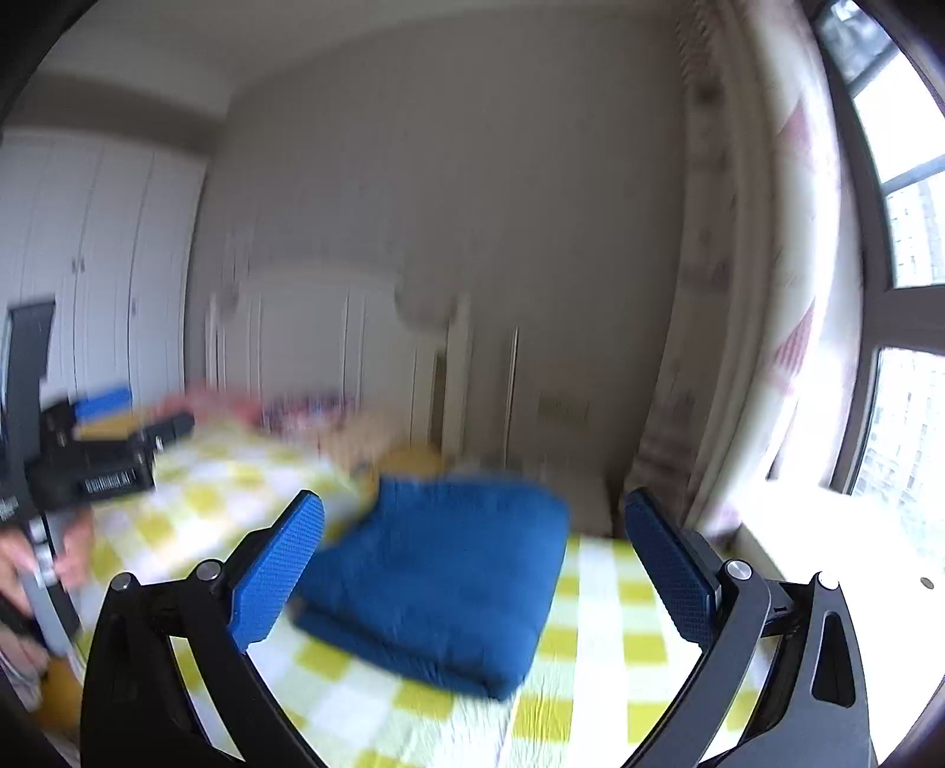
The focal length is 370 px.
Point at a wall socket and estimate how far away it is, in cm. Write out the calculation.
Pixel: (566, 409)
Edges: (538, 403), (587, 414)
Apparent size = √((587 − 538)² + (414 − 403)²) = 50 px
Physical size ≈ 18.1 cm
Depth = focal length × physical size ÷ apparent size = 370 × 18.1 ÷ 50 = 133.9 cm
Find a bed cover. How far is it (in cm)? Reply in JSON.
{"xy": [612, 662], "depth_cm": 30.3}
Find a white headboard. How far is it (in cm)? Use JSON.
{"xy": [296, 329], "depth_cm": 145.7}
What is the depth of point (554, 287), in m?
1.198
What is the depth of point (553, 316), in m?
1.214
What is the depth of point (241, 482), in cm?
53.6
